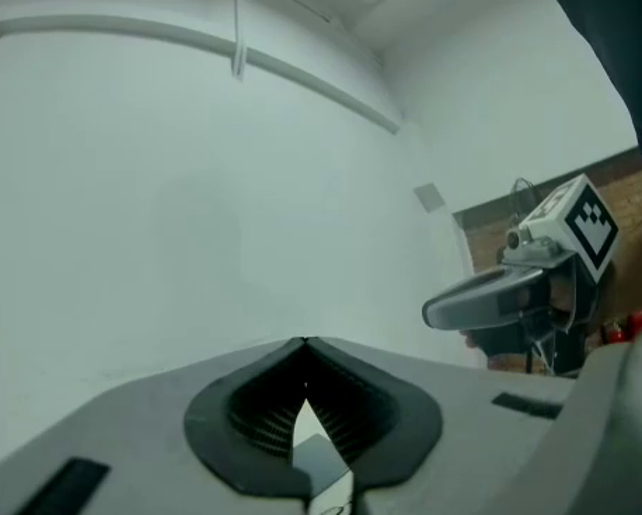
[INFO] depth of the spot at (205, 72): 53.9 centimeters
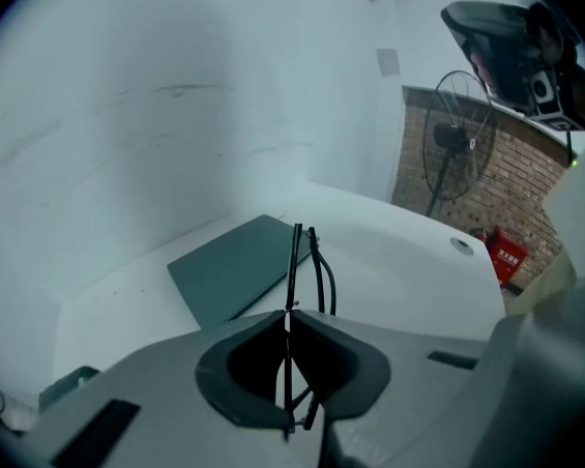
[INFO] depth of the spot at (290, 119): 40.9 centimeters
